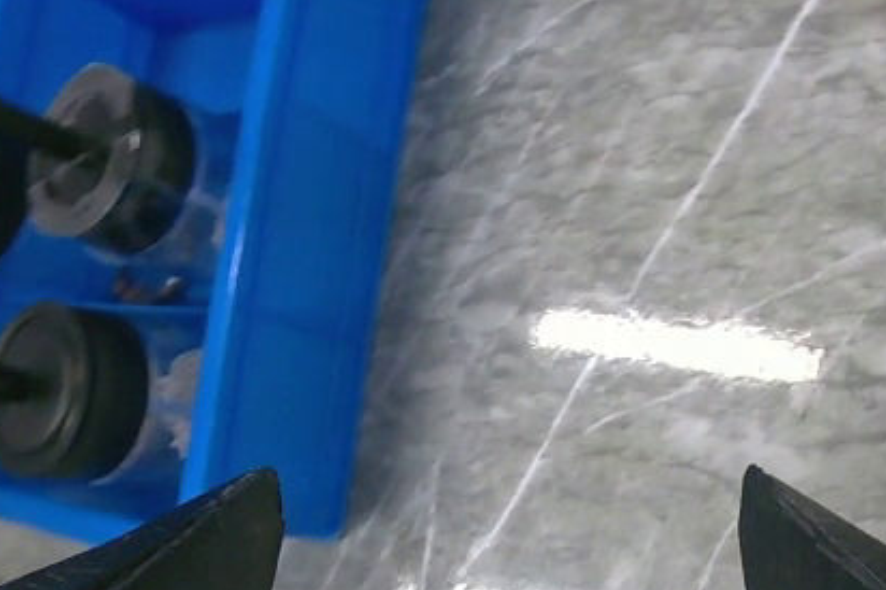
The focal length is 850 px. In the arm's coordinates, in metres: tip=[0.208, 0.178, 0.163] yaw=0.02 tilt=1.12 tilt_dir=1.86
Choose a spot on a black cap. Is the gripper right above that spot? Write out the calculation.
Black cap: at (76, 429)
Where the gripper would land: (750, 513)
Offset right in the picture: about -0.187 m
Offset up in the picture: about 0.026 m
Picture right, in the arm's axes = (cos(yaw), sin(yaw)) = (cos(0.02), sin(0.02)) = (1.000, 0.020)
Picture up, in the arm's axes = (-sin(yaw), cos(yaw)) = (-0.020, 1.000)
Move = offset right * picture right + offset up * picture up = -0.187 * (1.000, 0.020) + 0.026 * (-0.020, 1.000) = (-0.188, 0.022) m
Goal = tip + move = (0.208, 0.178) + (-0.188, 0.022) = (0.020, 0.200) m
Length of the move = sqrt((-0.188)^2 + 0.022^2) = 0.189 m
Lined up (within 0.02 m)? 0.189 >= 0.02, so no
